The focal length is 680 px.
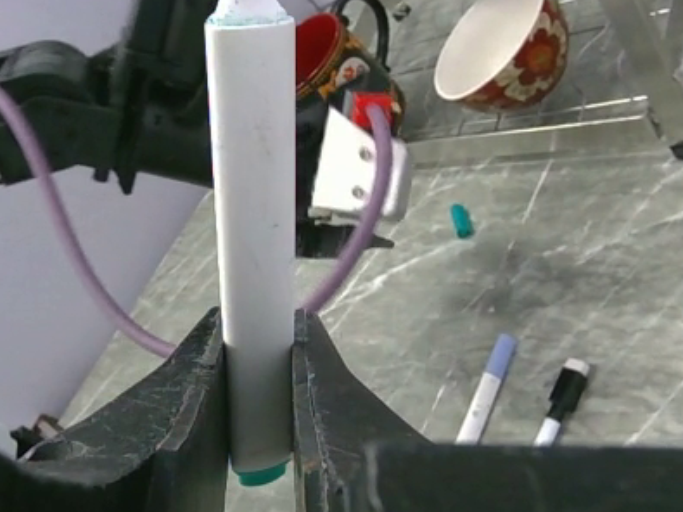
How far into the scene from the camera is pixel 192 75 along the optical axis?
36.4 centimetres

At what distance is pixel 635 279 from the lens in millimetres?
447

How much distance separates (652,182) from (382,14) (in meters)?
0.336

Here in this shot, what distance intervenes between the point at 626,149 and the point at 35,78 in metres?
0.407

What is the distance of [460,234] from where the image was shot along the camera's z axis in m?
0.563

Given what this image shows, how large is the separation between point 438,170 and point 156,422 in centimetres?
56.8

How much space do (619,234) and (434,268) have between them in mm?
145

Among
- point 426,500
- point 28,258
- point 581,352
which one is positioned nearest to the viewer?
point 426,500

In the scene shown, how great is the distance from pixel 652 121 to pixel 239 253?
45.2 cm

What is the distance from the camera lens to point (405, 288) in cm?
57.1

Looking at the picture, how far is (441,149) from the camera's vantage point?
0.598m

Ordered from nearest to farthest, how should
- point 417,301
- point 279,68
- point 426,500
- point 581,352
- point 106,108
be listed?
point 426,500 < point 279,68 < point 106,108 < point 581,352 < point 417,301

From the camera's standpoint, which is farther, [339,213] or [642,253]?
[642,253]

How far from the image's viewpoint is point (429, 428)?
476mm

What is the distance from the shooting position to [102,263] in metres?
0.859

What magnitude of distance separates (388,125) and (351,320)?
27.1cm

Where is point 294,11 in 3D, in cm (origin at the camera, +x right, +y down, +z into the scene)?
(-7.3, -37.7, 103.6)

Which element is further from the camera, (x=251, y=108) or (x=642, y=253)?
(x=642, y=253)

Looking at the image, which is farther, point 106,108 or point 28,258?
point 28,258

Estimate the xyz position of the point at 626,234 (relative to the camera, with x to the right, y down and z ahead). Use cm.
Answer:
(19.0, -1.5, 47.0)

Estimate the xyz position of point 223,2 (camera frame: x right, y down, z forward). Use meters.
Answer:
(-0.016, -0.035, 0.092)

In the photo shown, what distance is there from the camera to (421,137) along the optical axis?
2.199 ft

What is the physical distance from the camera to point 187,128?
383 millimetres
